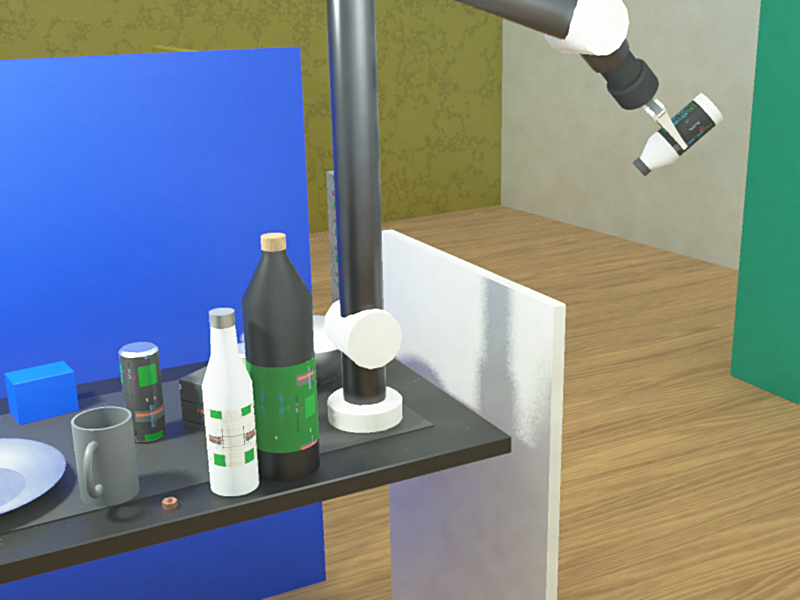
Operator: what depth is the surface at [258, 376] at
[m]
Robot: 1.23 metres
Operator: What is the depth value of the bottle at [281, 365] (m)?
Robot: 1.22 metres
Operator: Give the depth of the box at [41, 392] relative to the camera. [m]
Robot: 1.46 metres
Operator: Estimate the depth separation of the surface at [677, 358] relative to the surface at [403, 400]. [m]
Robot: 2.01 metres
